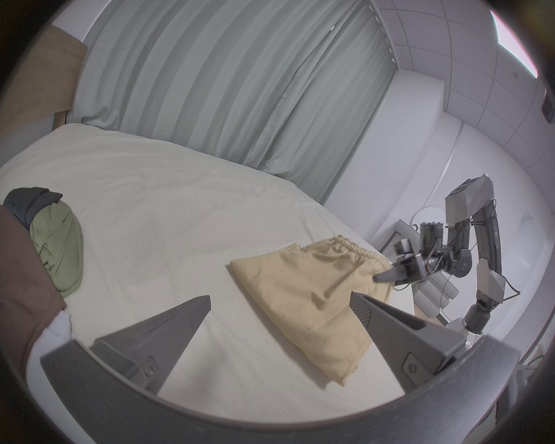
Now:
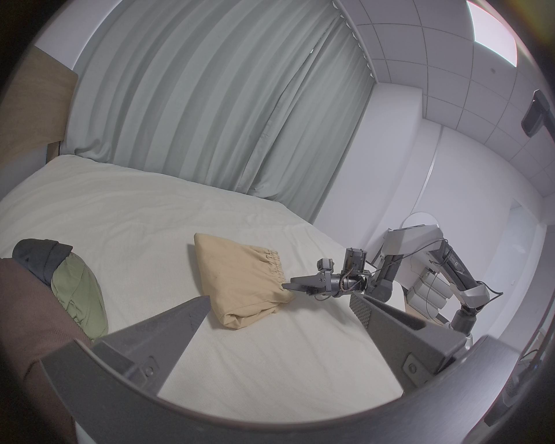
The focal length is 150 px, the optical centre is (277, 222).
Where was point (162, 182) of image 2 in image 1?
[169, 149]
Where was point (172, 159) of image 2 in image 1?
[181, 127]
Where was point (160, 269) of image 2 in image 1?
[152, 222]
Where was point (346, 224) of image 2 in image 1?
[356, 211]
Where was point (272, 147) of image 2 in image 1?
[286, 122]
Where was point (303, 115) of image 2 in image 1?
[321, 92]
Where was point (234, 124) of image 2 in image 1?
[247, 95]
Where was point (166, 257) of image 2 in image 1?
[162, 212]
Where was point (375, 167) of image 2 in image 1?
[391, 154]
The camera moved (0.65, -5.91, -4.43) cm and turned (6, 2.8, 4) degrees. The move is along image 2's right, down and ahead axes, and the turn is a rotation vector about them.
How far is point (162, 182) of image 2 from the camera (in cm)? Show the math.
In image 1: (169, 149)
Lens distortion: too large to triangulate
Depth by eye ≈ 70.7 cm
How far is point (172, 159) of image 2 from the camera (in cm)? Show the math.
In image 1: (181, 127)
Lens distortion: too large to triangulate
Depth by eye ≈ 85.7 cm
